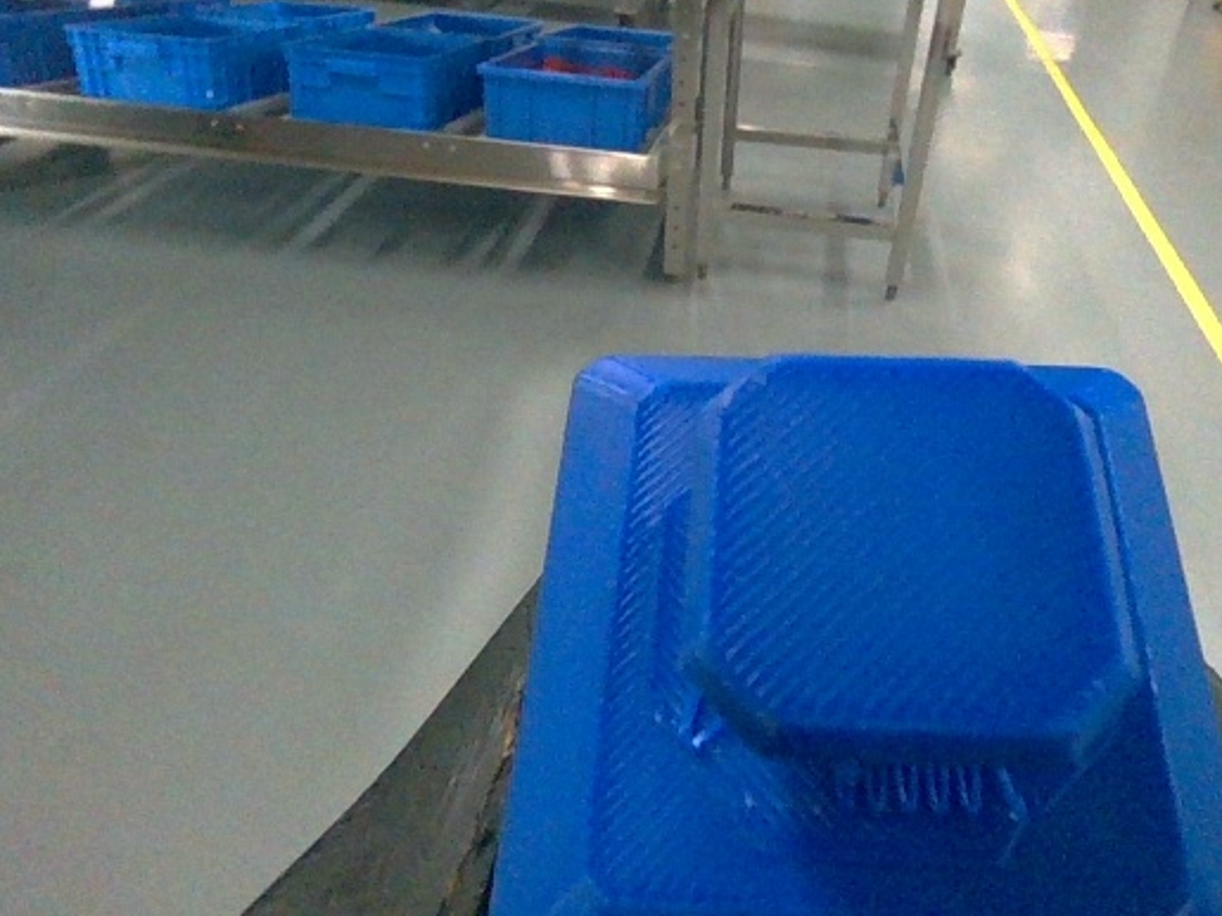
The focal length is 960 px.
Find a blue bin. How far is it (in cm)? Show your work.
Location: (841, 679)
Opposite edges: (535, 637), (1197, 637)
Size in the image = 1197 - 535 = 662 px
Real size ≈ 4.6 cm
Depth = focal length · real size / size in the image = 960 · 4.6 / 662 = 6.7 cm
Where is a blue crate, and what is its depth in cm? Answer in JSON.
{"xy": [587, 110], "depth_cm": 200.5}
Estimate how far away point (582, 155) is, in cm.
202.0
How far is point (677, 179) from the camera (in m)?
2.175
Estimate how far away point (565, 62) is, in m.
2.401
